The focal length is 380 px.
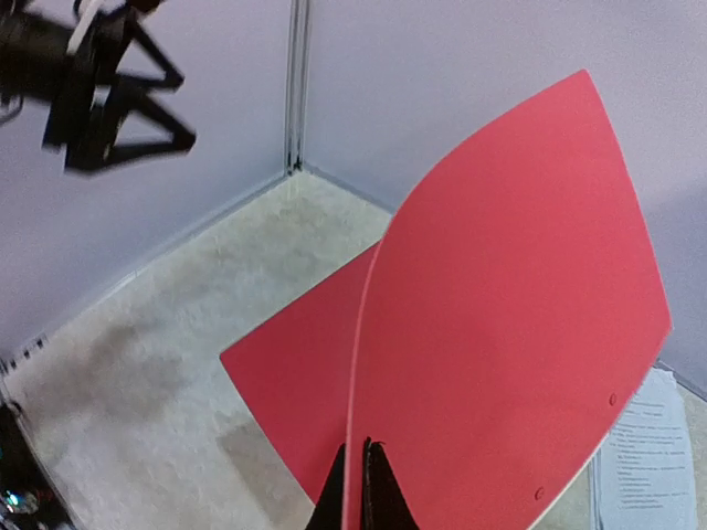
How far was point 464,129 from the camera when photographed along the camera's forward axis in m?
0.58

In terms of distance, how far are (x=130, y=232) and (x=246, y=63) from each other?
0.35m

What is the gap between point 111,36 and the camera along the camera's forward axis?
0.18 meters

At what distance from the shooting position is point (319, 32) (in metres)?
0.62

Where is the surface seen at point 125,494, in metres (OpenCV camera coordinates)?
(-0.261, 0.262, 0.317)

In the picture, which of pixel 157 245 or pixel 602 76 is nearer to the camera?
pixel 602 76

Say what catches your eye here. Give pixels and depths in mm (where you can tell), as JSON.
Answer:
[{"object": "files", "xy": [646, 442], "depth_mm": 417}, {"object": "red folder", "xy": [497, 320]}]

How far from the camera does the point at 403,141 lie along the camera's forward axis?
659mm

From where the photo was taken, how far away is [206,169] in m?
0.64

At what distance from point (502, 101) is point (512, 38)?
0.332 ft

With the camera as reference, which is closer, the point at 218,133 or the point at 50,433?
the point at 50,433

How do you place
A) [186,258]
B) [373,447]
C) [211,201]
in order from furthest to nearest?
1. [211,201]
2. [186,258]
3. [373,447]

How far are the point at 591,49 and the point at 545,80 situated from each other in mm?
87

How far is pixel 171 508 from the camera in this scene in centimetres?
31.9

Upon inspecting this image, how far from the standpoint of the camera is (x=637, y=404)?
465 millimetres

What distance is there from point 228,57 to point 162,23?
0.15 meters

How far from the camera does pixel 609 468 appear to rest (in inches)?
15.42

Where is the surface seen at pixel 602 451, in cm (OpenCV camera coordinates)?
(35.2, 26.7, 41.2)
